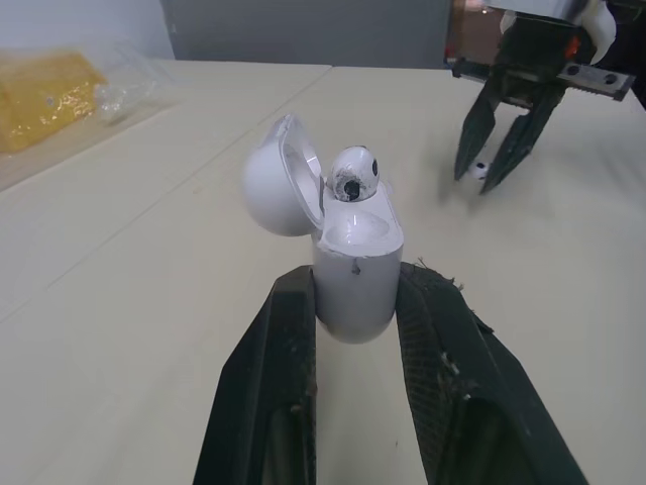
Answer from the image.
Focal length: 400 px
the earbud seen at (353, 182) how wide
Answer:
1.1 cm
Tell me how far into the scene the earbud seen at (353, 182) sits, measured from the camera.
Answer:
8.7 cm
